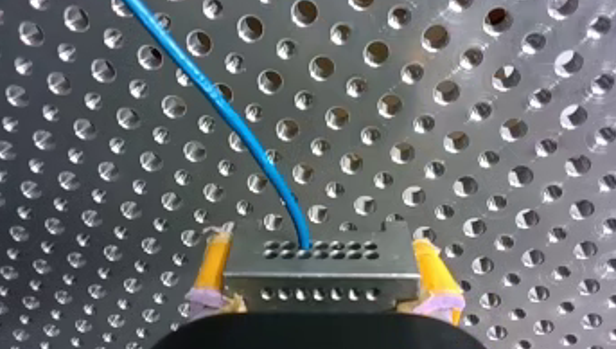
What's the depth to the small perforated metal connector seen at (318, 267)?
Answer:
11.1 cm
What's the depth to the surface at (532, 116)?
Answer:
19.0 cm
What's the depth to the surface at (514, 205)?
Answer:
20.9 cm
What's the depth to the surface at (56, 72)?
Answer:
20.7 cm
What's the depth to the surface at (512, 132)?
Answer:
19.7 cm
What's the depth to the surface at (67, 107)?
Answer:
21.4 cm
